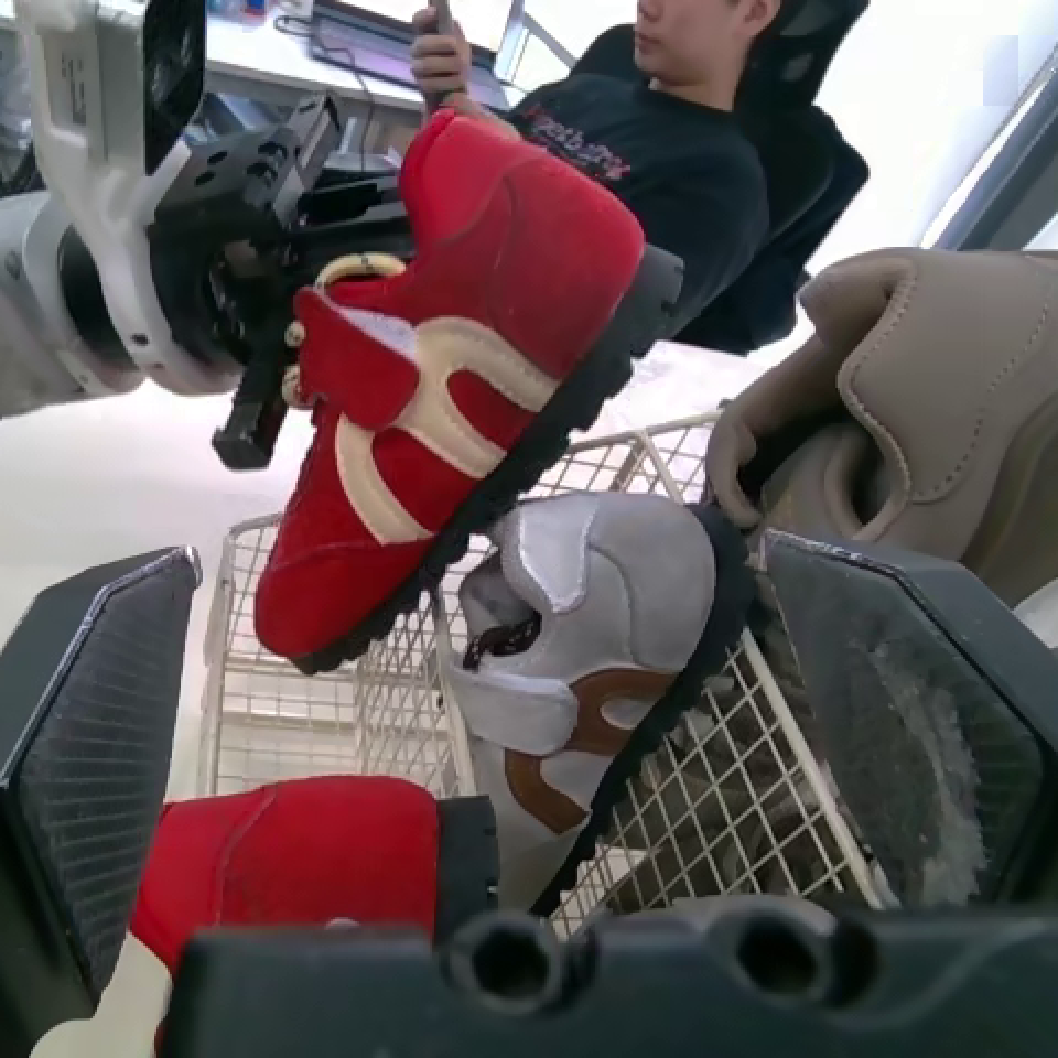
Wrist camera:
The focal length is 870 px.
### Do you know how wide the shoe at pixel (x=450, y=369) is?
7 centimetres.

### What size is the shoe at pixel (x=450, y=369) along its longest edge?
13 centimetres.

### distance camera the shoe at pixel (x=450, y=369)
19 centimetres.

